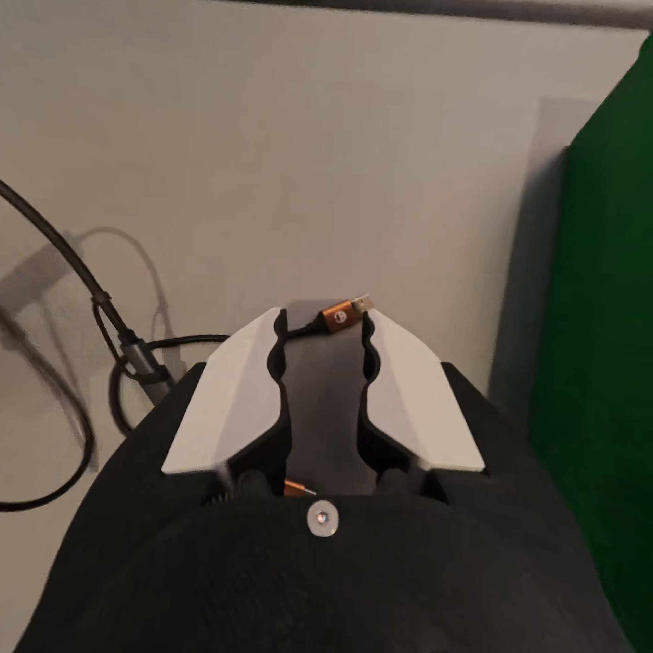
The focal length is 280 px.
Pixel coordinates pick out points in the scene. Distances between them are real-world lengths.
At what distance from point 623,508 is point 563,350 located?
0.072m

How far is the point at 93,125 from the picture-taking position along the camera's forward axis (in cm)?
21.3

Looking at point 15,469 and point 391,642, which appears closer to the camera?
point 391,642

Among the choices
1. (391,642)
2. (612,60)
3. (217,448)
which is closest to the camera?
(391,642)

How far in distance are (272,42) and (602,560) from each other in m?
0.354

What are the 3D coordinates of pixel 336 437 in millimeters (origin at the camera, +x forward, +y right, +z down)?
(158, 6, 63)

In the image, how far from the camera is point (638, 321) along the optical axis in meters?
0.099

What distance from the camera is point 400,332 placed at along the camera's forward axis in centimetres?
10.8

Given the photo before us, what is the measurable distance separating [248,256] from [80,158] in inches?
6.18

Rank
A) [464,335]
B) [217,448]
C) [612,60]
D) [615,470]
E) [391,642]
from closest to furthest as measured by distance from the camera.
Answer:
[391,642], [217,448], [615,470], [464,335], [612,60]

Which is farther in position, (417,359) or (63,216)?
(63,216)

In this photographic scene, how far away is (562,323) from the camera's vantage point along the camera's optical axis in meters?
0.143

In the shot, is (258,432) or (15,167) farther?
(15,167)

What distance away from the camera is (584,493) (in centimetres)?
10.5

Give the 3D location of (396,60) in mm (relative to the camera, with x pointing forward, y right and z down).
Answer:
(207, 53, -199)

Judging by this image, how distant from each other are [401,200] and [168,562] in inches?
7.89

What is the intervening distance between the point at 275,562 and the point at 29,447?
0.702 feet

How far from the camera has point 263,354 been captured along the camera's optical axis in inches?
3.82

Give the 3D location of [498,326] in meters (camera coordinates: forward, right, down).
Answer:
(0.164, 0.103, 0.000)

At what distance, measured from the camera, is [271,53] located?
216mm

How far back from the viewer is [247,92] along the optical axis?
210 millimetres

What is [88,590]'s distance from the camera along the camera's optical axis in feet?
0.147

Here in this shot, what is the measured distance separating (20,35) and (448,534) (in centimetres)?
44.7
